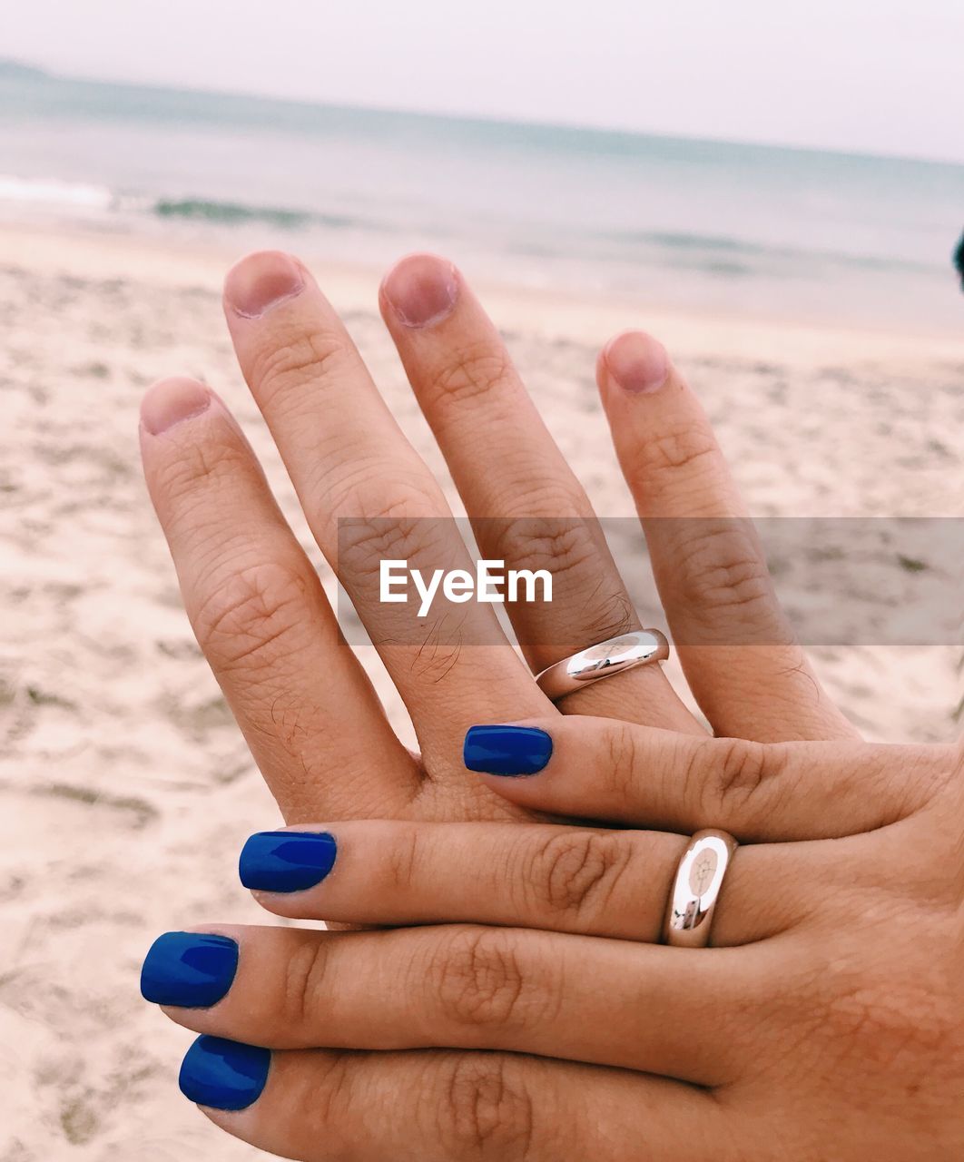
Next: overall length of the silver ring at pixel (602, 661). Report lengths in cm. About 2.1 cm.
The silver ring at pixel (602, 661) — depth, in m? About 0.222 m.
